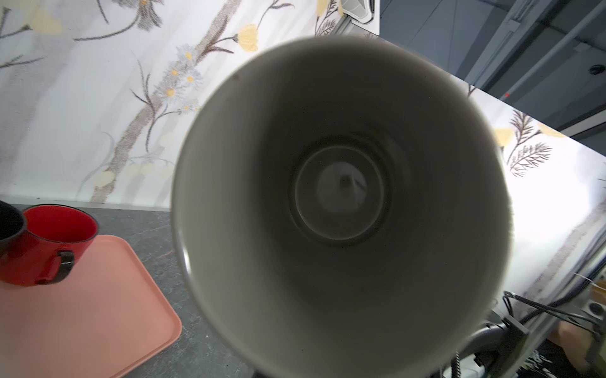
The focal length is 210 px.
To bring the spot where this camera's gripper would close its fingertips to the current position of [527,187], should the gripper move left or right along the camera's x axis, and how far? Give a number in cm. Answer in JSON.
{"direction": "right", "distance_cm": 64.3}

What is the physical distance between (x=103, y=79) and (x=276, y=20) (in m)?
0.480

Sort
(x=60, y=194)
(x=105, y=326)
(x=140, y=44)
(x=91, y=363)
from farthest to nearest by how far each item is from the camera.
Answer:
(x=60, y=194)
(x=140, y=44)
(x=105, y=326)
(x=91, y=363)

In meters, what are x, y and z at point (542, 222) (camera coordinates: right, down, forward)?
(0.666, 0.095, 0.605)

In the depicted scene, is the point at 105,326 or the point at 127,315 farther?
the point at 127,315

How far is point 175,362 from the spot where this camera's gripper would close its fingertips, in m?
0.433

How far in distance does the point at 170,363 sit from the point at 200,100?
590 millimetres

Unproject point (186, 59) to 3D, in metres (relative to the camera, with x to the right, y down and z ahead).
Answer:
(-0.313, -0.301, 0.533)

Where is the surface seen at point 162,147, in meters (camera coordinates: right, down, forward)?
(-0.431, -0.107, 0.614)

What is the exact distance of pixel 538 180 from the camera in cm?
62.0

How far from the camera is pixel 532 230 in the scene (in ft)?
1.996

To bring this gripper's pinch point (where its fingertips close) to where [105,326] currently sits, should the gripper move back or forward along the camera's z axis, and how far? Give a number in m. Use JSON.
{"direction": "forward", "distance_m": 0.245}

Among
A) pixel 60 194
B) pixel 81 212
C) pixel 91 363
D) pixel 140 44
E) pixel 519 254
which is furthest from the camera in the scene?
pixel 519 254

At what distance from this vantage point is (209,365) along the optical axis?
402mm

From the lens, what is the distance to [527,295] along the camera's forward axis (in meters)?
0.592

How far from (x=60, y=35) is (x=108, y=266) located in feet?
1.298

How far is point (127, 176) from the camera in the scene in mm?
579

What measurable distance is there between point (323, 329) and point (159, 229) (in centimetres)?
68.7

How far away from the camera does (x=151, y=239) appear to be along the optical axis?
54.8 cm

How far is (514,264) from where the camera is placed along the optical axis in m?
0.611

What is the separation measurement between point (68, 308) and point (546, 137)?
1.161 meters

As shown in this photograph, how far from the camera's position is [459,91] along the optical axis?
2.22 inches

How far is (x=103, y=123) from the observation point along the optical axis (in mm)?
476

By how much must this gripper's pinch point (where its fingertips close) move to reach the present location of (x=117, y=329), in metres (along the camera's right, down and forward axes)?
(-0.316, 0.169, 0.254)

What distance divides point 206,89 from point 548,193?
1.031 metres

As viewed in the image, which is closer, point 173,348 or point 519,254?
point 173,348

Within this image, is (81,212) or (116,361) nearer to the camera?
(116,361)
